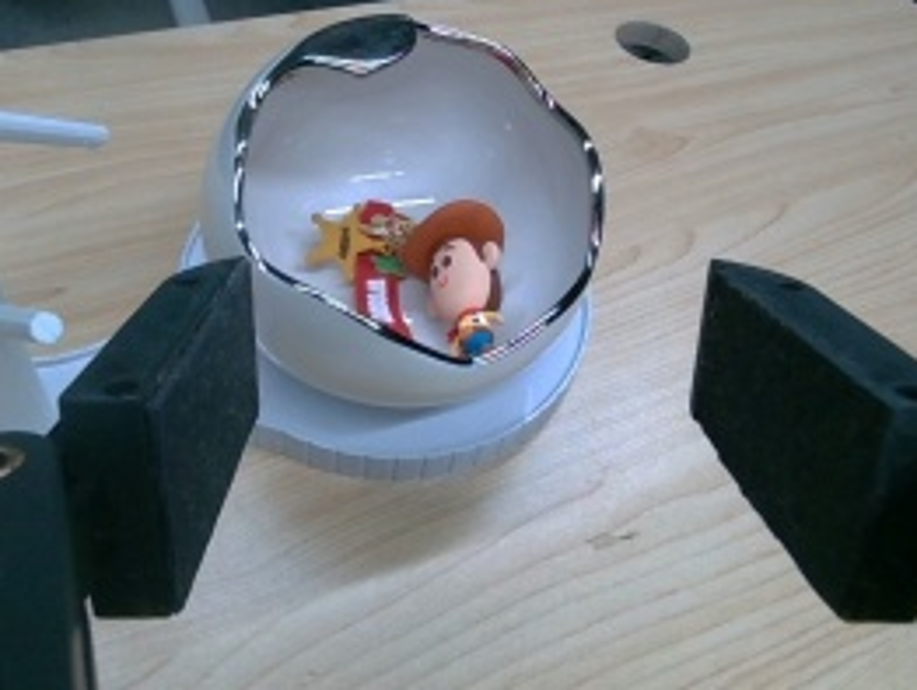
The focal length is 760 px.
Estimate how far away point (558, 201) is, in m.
0.277
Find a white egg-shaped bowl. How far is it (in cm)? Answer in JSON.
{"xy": [397, 113], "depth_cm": 29.6}
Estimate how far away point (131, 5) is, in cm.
159.5
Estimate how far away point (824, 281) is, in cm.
36.2
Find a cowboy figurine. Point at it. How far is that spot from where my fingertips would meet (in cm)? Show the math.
Where the fingertips would meet: at (471, 320), depth ~ 11.4 cm
Cowboy figurine: at (453, 243), depth ~ 27.7 cm
Ahead = object depth - fingertip depth = 27.7 - 11.4 = 16.3 cm
Right of the fingertips ~ 0.7 cm
Down from the fingertips ~ -1.7 cm
Total distance = sqrt(ahead**2 + right**2 + down**2) = sqrt(16.3**2 + 0.7**2 + (-1.7)**2) = 16.4 cm
